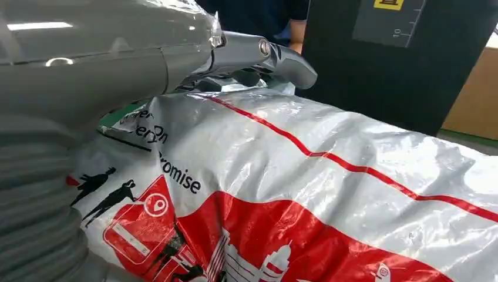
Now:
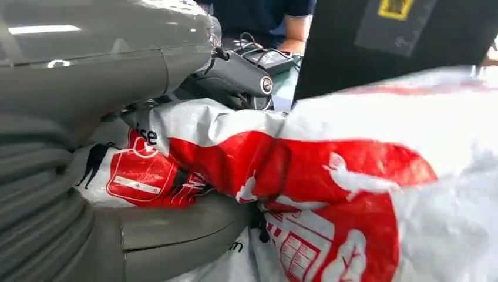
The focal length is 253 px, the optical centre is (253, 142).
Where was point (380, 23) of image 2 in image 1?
[377, 16]
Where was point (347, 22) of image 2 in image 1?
[344, 18]
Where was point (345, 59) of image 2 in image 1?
[343, 54]
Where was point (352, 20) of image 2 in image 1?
[348, 15]
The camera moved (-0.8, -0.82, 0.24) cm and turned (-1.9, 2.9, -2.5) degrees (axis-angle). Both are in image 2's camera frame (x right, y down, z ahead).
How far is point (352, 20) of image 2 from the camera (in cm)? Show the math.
Match in image 1: (348, 15)
Lens distortion: small
Corrected for the turn = (348, 15) rotated by (1.9, -2.9, 2.5) degrees = (341, 11)
Disparity in x = 341 - 352 = -11 px
Pixels from centre = 341 - 253 = 88 px
Depth = (focal length * move right - pixels from centre * move ahead) / disparity = (253 * (-0.8) - 88 * 0.24) / (-11) = (-202.4 - 21.12) / (-11) = -223.52 / (-11) = 20.3 cm
